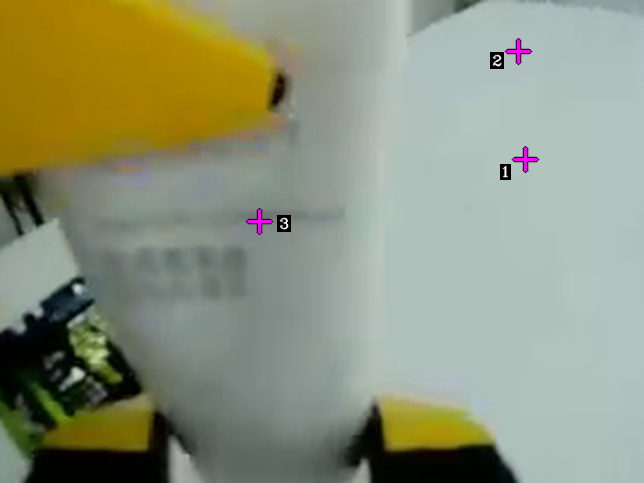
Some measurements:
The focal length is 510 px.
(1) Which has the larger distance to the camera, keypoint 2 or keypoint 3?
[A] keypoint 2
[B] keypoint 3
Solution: [A] keypoint 2
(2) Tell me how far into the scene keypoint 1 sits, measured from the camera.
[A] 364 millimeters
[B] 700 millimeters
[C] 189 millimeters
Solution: [A] 364 millimeters
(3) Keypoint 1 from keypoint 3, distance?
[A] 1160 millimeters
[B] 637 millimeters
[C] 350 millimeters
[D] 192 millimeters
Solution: [C] 350 millimeters
